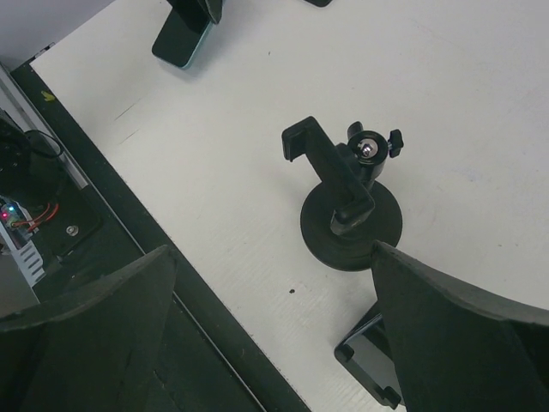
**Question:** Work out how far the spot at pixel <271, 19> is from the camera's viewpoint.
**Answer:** It's about 50.2 centimetres away.

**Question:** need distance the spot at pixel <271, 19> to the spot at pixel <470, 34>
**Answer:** About 27.9 centimetres apart.

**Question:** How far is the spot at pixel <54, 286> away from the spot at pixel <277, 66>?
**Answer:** Looks like 40.5 centimetres.

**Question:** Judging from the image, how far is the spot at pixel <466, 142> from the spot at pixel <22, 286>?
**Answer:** 56.8 centimetres or so.

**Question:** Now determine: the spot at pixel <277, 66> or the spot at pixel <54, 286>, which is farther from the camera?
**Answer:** The spot at pixel <277, 66> is the more distant one.

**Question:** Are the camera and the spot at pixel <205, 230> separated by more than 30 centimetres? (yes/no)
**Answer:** yes

